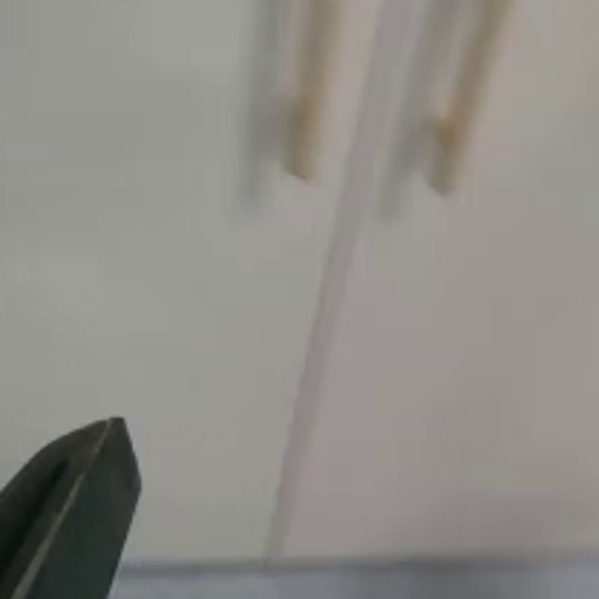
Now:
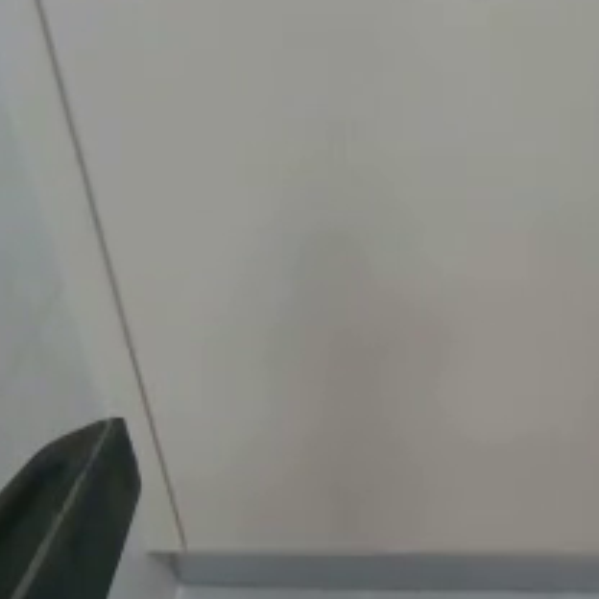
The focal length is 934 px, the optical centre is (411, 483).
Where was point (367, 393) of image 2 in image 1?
out of view
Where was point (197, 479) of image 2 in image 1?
out of view
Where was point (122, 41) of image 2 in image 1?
out of view
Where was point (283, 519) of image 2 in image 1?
out of view
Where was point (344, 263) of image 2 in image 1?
out of view
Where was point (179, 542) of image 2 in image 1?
out of view
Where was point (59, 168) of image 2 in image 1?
out of view
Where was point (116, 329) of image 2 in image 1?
out of view
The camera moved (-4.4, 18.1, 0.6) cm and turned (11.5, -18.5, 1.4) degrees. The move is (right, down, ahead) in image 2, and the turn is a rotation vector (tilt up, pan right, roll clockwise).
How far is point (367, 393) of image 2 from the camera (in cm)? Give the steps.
Match in image 1: out of view, so can't triangulate
Depth ≈ 70.2 cm
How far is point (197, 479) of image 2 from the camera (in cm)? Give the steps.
Match in image 1: out of view, so can't triangulate
Depth ≈ 76.6 cm
